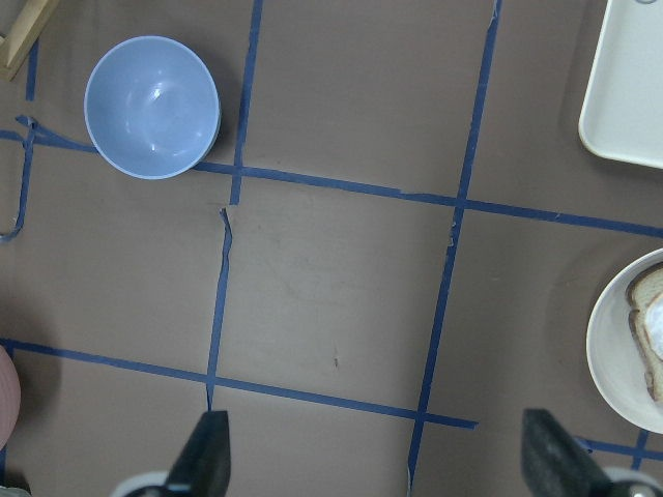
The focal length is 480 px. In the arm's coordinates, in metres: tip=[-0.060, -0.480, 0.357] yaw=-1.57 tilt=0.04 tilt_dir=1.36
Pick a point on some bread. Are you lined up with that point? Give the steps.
Bread: at (645, 289)
Going straight down, the gripper lands at: (360, 270)
Offset right in the image ≈ 0.291 m
Offset up in the image ≈ -0.017 m
Image right, in the arm's axes = (cos(yaw), sin(yaw)) = (cos(-1.57), sin(-1.57)) = (0.001, -1.000)
Image up, in the arm's axes = (-sin(yaw), cos(yaw)) = (1.000, 0.001)
Move = offset right × image right + offset up × image up = 0.291 × (0.001, -1.000) + (-0.017) × (1.000, 0.001) = (-0.017, -0.291) m
Goal = tip + move = (-0.060, -0.480) + (-0.017, -0.291) = (-0.077, -0.771) m
Length of the move = √((-0.017)² + (-0.291)²) = 0.291 m
Lined up (within 0.02 m)? 0.291 ≥ 0.02, so no
